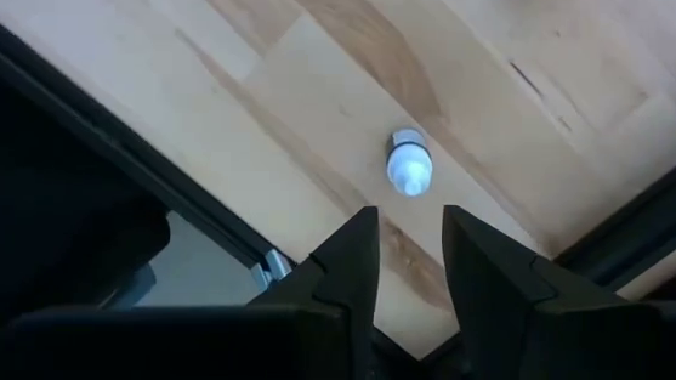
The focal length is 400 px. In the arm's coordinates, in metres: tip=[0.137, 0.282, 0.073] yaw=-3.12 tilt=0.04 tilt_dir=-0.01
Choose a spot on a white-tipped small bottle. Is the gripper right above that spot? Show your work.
White-tipped small bottle: at (408, 164)
Spot straight below the gripper: (412, 163)
Error right in the picture ≈ -0.001 m
Error up in the picture ≈ 0.000 m
Picture right, in the arm's axes = (cos(yaw), sin(yaw)) = (cos(-3.12), sin(-3.12)) = (-1.000, -0.022)
Picture up, in the arm's axes = (-sin(yaw), cos(yaw)) = (0.022, -1.000)
Move = error right × picture right + error up × picture up = -0.001 × (-1.000, -0.022) + 0.000 × (0.022, -1.000) = (0.001, 0.000) m
Goal = tip + move = (0.137, 0.282) + (0.001, 0.000) = (0.138, 0.282) m
Length of the move = √(0.001² + 0.000²) = 0.001 m
Lined up (within 0.02 m)? 0.001 < 0.02, so yes
